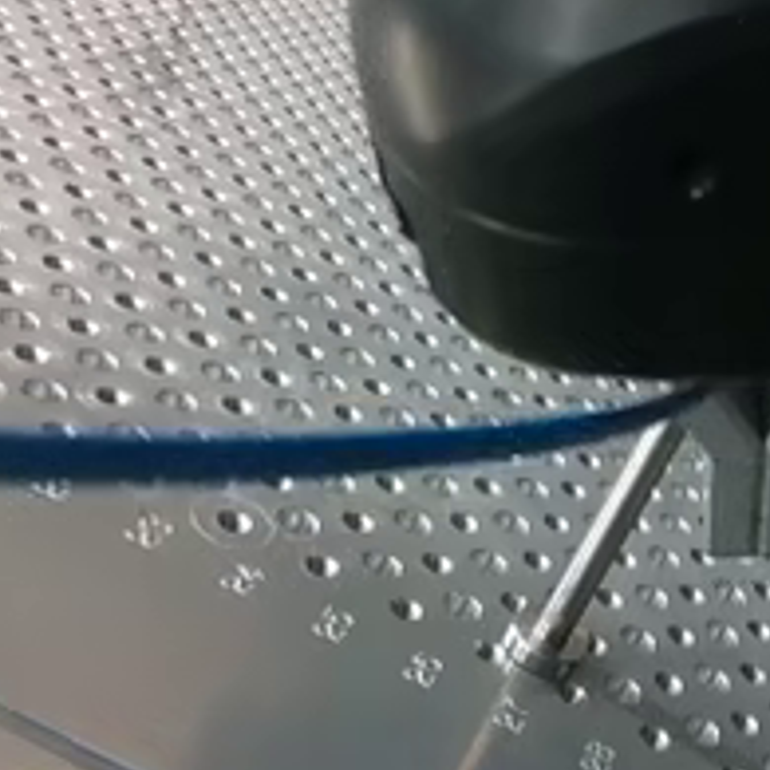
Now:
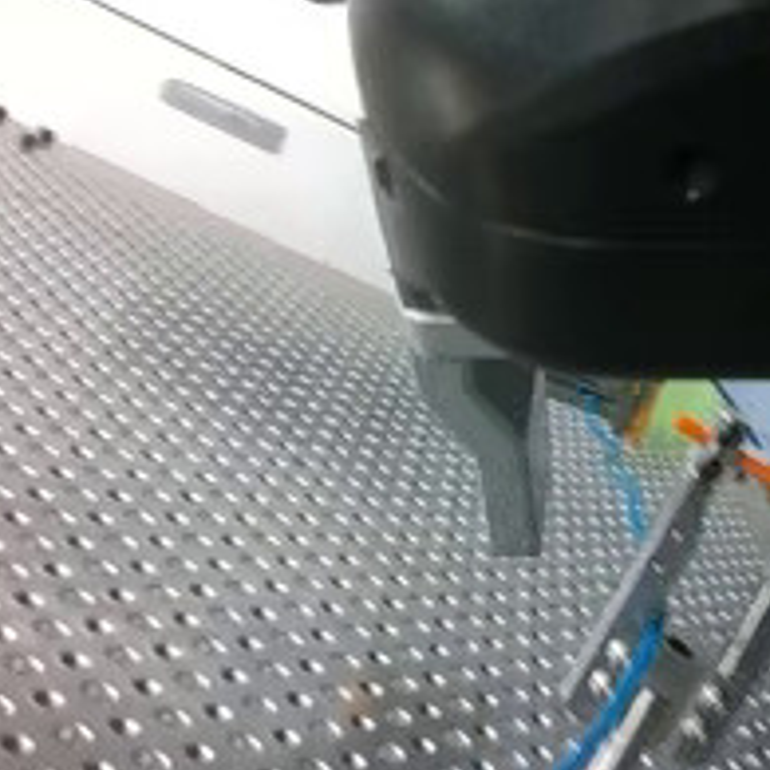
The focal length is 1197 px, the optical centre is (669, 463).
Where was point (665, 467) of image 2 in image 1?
out of view
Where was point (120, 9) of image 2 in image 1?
out of view
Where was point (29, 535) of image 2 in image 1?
[289, 184]
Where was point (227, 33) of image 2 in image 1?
out of view
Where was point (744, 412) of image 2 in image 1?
out of view
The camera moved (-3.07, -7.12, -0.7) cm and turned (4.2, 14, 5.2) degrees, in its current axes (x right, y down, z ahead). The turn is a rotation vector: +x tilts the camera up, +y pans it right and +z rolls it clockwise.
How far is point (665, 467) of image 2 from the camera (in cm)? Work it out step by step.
Match in image 1: out of view, so can't triangulate
Estimated depth ≈ 78.1 cm
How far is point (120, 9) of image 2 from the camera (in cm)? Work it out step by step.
Match in image 1: out of view, so can't triangulate
Estimated depth ≈ 111.8 cm
